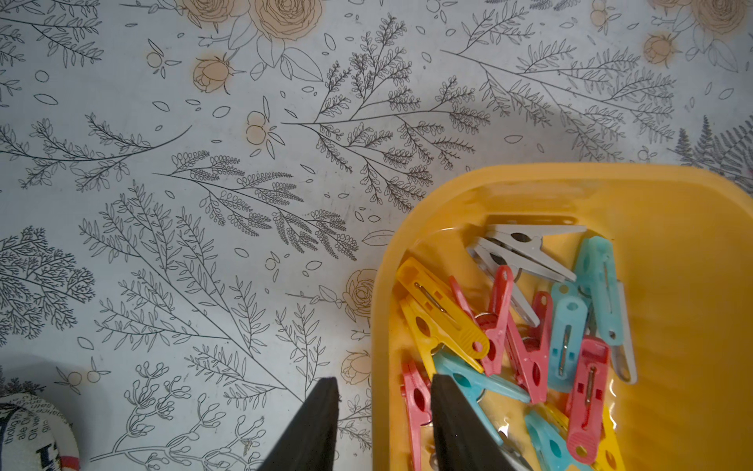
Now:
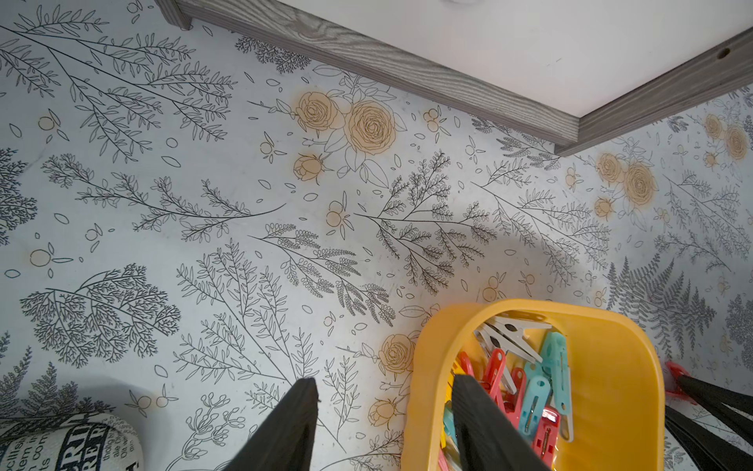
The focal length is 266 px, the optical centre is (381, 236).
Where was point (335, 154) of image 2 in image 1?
[244, 50]
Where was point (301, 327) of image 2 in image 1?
[238, 274]
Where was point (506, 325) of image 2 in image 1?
[513, 235]
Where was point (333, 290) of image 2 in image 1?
[270, 224]
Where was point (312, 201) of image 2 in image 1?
[225, 117]
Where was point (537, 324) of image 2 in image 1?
[562, 228]
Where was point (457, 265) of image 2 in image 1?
[436, 169]
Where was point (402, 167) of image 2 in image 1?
[338, 48]
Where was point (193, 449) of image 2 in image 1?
[138, 425]
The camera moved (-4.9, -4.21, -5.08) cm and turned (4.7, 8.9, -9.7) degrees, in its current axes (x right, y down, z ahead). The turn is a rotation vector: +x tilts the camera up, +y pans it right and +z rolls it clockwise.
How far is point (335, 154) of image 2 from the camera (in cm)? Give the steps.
Match in image 1: (244, 50)
Lens distortion: small, but non-square pixels can throw off triangulation
Depth ≈ 19.4 cm
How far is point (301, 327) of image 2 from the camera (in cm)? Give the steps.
Match in image 1: (238, 274)
Lens distortion: small
Corrected for the turn = (238, 274) rotated by (-4.7, -8.9, 9.7) degrees = (170, 270)
Shift in x = 170 − 301 = -131 px
Pixels from centre = 170 − 381 = -211 px
Depth = (focal length × move right − pixels from centre × move ahead) ÷ shift = (266 × (-4.9) − (-211) × (-5.08)) ÷ (-131) = (-1303.4 − 1071.88) ÷ (-131) = -2375.28 ÷ (-131) = 18.1 cm
